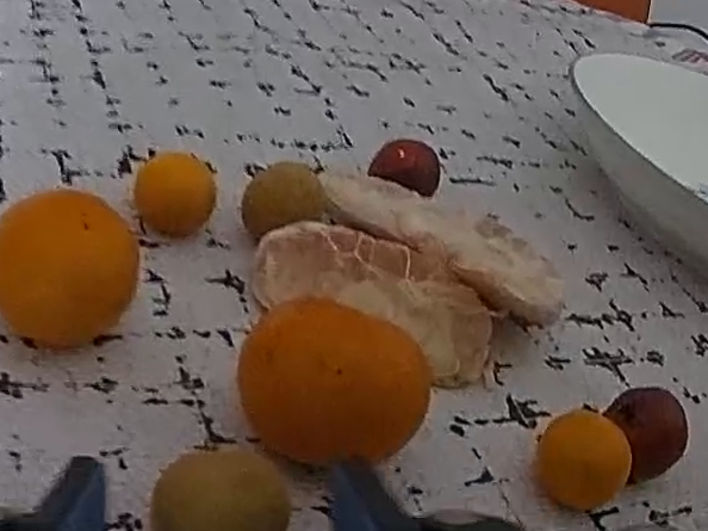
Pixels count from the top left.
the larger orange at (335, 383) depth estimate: 0.183 metres.
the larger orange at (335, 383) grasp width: 0.043 metres.
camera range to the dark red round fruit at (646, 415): 0.207 metres.
